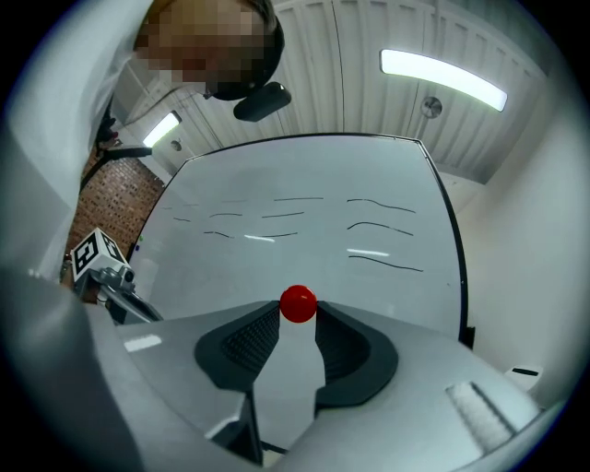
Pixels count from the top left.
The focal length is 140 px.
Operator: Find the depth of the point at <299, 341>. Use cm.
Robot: 17.1 cm.
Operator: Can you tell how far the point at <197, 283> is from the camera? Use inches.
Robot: 9.8 in.
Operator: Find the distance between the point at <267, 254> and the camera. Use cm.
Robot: 24.6 cm.
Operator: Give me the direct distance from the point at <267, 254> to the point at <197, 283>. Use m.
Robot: 0.171 m.
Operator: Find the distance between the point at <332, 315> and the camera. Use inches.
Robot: 3.1 in.
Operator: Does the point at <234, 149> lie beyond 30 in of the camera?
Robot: No.
